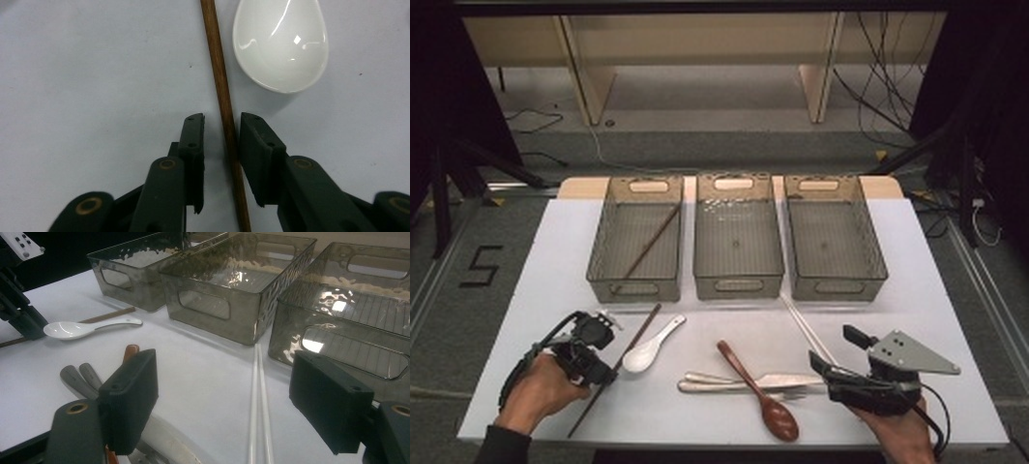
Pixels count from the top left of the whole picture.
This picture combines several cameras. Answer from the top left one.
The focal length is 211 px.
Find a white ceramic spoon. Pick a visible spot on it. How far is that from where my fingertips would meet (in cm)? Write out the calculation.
Where the fingertips would meet: pixel (222, 130), depth ≈ 11.4 cm
White ceramic spoon: pixel (282, 41), depth ≈ 9.0 cm
Ahead = object depth - fingertip depth = 9.0 - 11.4 = -2.4 cm
Right of the fingertips ≈ 2.4 cm
Down from the fingertips ≈ -4.0 cm
Distance = sqrt(ahead^2 + right^2 + down^2) = sqrt((-2.4)^2 + 2.4^2 + (-4.0)^2) = 5.2 cm
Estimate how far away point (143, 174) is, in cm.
11.0
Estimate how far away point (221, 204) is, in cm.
11.3
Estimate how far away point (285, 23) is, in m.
0.09
